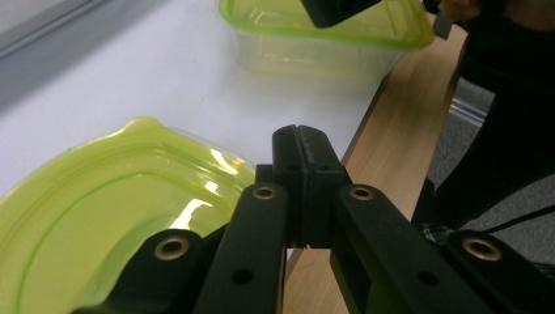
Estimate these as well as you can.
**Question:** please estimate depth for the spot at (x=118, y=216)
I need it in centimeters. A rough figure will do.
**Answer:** about 16 cm

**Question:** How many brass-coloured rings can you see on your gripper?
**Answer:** There are four brass-coloured rings on the gripper.

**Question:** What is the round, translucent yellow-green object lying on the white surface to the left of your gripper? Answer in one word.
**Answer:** Lid

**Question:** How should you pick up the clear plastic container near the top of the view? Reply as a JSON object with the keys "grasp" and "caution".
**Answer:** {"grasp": "close the fingers gently on its rim or side wall", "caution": "keep clear of the person's hand nearby and don't squeeze hard, as thin plastic can flex"}

